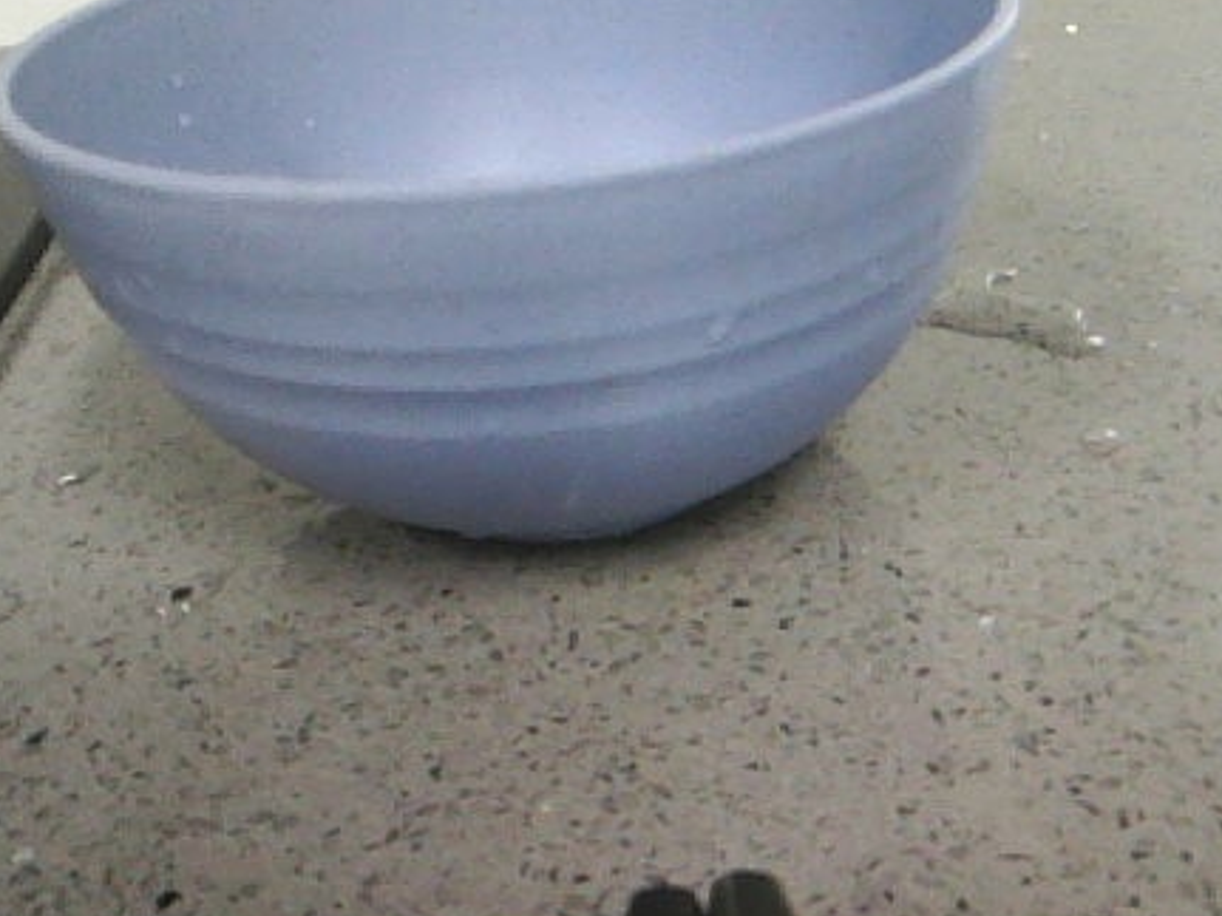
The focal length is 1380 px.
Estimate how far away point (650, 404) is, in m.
0.176
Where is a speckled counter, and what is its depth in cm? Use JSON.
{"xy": [1073, 894], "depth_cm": 16.3}
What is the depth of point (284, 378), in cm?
17.4
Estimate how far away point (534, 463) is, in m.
0.182
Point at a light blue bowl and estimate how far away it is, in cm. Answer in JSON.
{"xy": [508, 239], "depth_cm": 15.5}
